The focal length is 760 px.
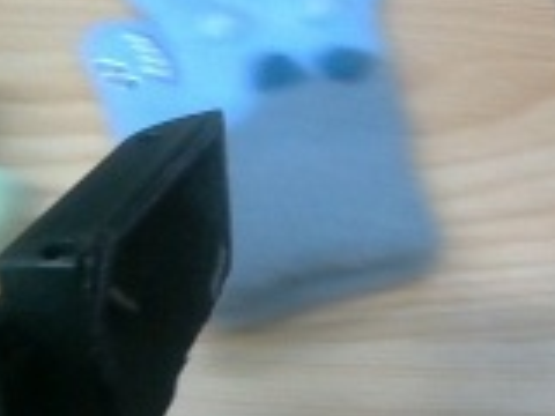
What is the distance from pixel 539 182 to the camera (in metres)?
0.182

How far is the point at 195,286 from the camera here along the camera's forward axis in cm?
9.2

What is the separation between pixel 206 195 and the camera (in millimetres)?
94

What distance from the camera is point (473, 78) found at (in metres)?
0.205

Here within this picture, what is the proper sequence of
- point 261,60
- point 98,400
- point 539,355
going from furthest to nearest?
1. point 261,60
2. point 539,355
3. point 98,400

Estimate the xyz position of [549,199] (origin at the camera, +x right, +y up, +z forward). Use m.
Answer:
(0.067, 0.002, 0.179)

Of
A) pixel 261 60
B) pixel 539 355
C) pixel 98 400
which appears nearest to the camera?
pixel 98 400

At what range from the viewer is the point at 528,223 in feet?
0.578

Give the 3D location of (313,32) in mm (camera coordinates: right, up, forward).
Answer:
(10, 48, 204)

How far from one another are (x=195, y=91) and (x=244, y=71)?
0.013 meters

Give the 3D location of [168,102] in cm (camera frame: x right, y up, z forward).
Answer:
(-2.7, 2.7, 19.8)

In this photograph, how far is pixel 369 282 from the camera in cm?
16.4

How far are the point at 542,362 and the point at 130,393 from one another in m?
0.107

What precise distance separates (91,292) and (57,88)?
15.9 centimetres

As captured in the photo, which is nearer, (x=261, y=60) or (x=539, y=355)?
(x=539, y=355)

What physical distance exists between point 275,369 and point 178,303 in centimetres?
8.0

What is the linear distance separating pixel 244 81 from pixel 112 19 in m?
0.059

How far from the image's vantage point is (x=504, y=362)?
6.20 inches

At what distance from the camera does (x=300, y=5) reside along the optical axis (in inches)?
8.32

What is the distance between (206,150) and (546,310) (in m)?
0.102

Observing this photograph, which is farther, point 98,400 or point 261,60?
point 261,60

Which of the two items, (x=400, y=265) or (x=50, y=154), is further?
(x=50, y=154)

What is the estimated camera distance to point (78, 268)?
0.068m
